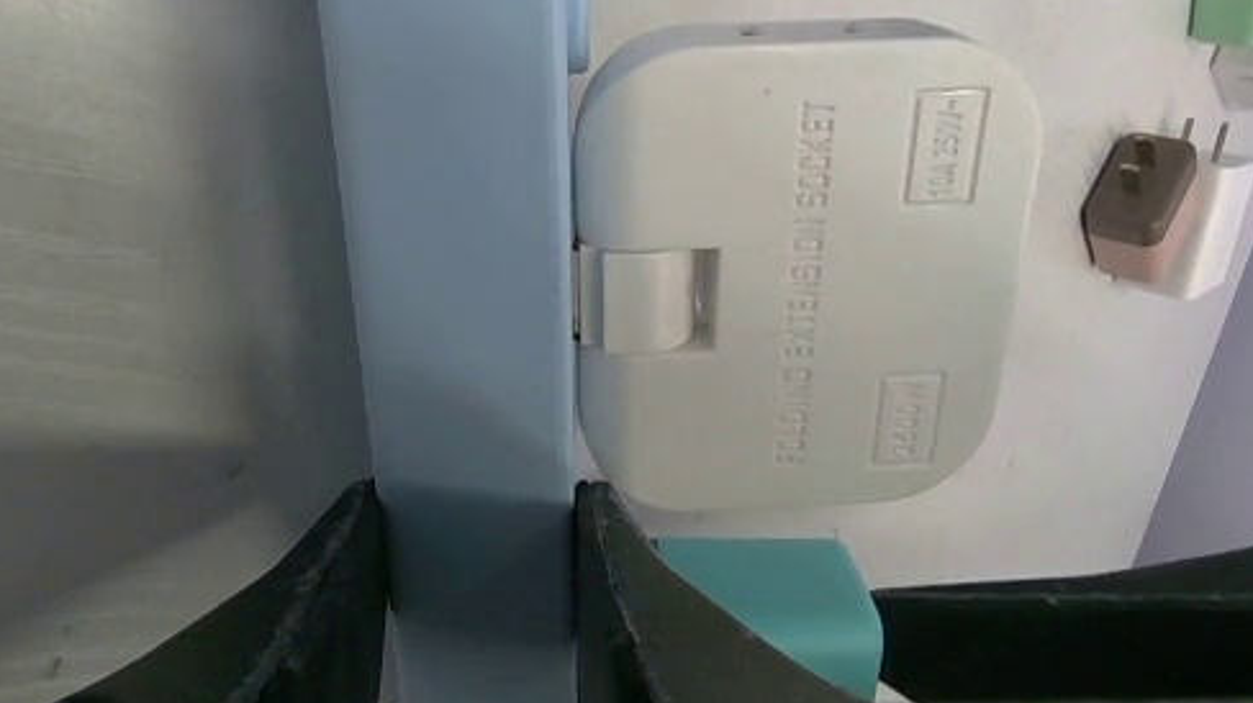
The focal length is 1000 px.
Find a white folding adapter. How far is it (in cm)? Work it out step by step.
Location: (797, 257)
Opposite edges: (804, 20), (815, 508)
Size in pixels = √((815 − 804)² + (508 − 20)²) = 488 px
Physical size ≈ 6.6 cm
Depth = focal length × physical size ÷ size in pixels = 1000 × 6.6 ÷ 488 = 13.5 cm
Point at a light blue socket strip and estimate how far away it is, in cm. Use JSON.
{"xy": [445, 170], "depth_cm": 11.5}
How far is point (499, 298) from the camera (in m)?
0.122
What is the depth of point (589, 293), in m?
0.128
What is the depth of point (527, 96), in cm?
11.2
